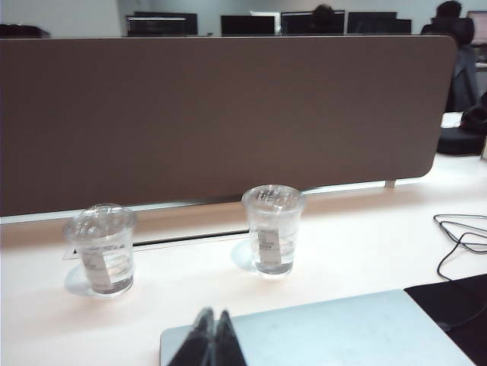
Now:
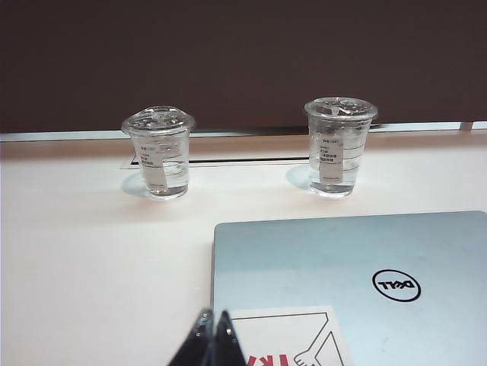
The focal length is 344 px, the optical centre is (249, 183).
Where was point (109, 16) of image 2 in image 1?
[46, 107]
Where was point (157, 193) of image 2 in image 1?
[102, 292]
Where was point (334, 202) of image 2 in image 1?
[275, 284]
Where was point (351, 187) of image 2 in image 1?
[290, 264]
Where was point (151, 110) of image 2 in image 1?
[92, 211]
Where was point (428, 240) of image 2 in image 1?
[356, 328]
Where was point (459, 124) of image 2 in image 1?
[383, 182]
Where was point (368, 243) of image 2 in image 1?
[304, 338]
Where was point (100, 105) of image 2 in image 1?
[39, 189]
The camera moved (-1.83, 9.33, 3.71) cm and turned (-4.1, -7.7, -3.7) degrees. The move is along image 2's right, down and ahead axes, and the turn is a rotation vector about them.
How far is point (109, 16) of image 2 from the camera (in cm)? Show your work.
Same point in image 1: (46, 107)
Lens distortion: small
Without the rotation = (46, 107) rotated by (4.1, 7.7, 3.7) degrees = (107, 76)
Parallax in y = 76 - 16 = 60 px
Pixels from centre = 76 - 183 = -107 px
Depth = (focal length * move down - pixels from centre * move ahead) / parallax = (344 * 9.33 - (-107) * 3.71) / 60 = (3209.52 - (-396.97)) / 60 = 3606.49 / 60 = 60.1 cm
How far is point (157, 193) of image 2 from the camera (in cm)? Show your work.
Same point in image 1: (102, 292)
Lens distortion: small
Without the rotation = (102, 292) rotated by (4.1, 7.7, 3.7) degrees = (151, 253)
Parallax in y = 253 - 193 = 60 px
Pixels from centre = 253 - 183 = 70 px
Depth = (focal length * move down - pixels from centre * move ahead) / parallax = (344 * 9.33 - 70 * 3.71) / 60 = (3209.52 - 259.7) / 60 = 2949.82 / 60 = 49.2 cm
